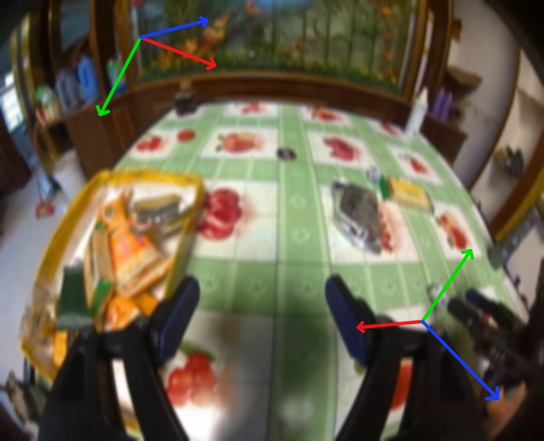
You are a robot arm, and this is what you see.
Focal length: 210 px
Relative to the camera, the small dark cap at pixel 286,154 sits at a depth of 350 mm.
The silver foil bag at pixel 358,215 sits 236 mm from the camera.
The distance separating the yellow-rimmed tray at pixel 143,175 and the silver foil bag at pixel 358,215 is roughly 293 mm.
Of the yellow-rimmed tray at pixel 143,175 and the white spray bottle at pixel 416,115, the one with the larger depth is the white spray bottle.
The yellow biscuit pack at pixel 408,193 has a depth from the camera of 279 mm.
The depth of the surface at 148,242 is 181 mm.
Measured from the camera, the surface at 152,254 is 171 mm away.
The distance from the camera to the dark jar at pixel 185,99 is 455 mm.
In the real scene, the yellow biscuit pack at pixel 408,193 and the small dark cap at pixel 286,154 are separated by 219 mm, point to point.
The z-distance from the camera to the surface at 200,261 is 217 mm.
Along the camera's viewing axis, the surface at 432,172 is 371 mm out.
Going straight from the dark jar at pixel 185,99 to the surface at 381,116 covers 1219 mm.
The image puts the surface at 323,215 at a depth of 266 mm.
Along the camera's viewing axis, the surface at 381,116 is 1075 mm out.
